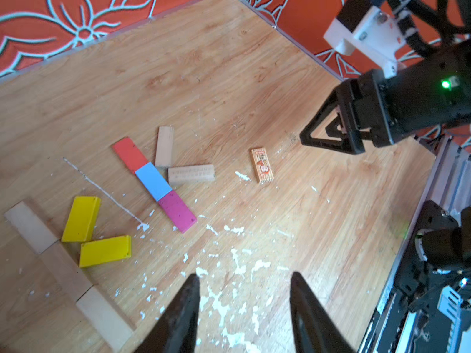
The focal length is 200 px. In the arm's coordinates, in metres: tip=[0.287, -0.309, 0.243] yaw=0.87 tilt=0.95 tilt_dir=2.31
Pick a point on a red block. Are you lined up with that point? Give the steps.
Red block: pixel (128, 152)
Spot straight below the gripper: (217, 279)
Error right in the image ≈ -0.160 m
Error up in the image ≈ 0.177 m
Image right, in the arm's axes = (cos(yaw), sin(yaw)) = (cos(0.87), sin(0.87)) = (0.645, 0.764)
Image up, in the arm's axes = (-sin(yaw), cos(yaw)) = (-0.764, 0.645)
Move = error right × image right + error up × image up = -0.160 × (0.645, 0.764) + 0.177 × (-0.764, 0.645) = (-0.238, -0.008) m
New position = tip + move = (0.287, -0.309) + (-0.238, -0.008) = (0.049, -0.317) m
Distance to move = √((-0.238)² + (-0.008)²) = 0.238 m
Lined up (within 0.02 m)? 0.238 ≥ 0.02, so no
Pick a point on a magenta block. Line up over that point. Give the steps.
Magenta block: pixel (172, 204)
Spot straight below the gripper: (217, 279)
Error right in the image ≈ -0.078 m
Error up in the image ≈ 0.098 m
Image right, in the arm's axes = (cos(yaw), sin(yaw)) = (cos(0.87), sin(0.87)) = (0.645, 0.764)
Image up, in the arm's axes = (-sin(yaw), cos(yaw)) = (-0.764, 0.645)
Move = error right × image right + error up × image up = -0.078 × (0.645, 0.764) + 0.098 × (-0.764, 0.645) = (-0.125, 0.004) m
New position = tip + move = (0.287, -0.309) + (-0.125, 0.004) = (0.162, -0.305) m
Distance to move = √((-0.125)² + 0.004²) = 0.125 m
Lined up to begin with (within 0.02 m)? 0.125 ≥ 0.02, so no
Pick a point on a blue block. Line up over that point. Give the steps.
Blue block: pixel (148, 174)
Spot straight below the gripper: (217, 279)
Error right in the image ≈ -0.121 m
Error up in the image ≈ 0.142 m
Image right, in the arm's axes = (cos(yaw), sin(yaw)) = (cos(0.87), sin(0.87)) = (0.645, 0.764)
Image up, in the arm's axes = (-sin(yaw), cos(yaw)) = (-0.764, 0.645)
Move = error right × image right + error up × image up = -0.121 × (0.645, 0.764) + 0.142 × (-0.764, 0.645) = (-0.187, -0.001) m
New position = tip + move = (0.287, -0.309) + (-0.187, -0.001) = (0.100, -0.310) m
Distance to move = √((-0.187)² + (-0.001)²) = 0.187 m
Lined up to begin with (within 0.02 m)? 0.187 ≥ 0.02, so no
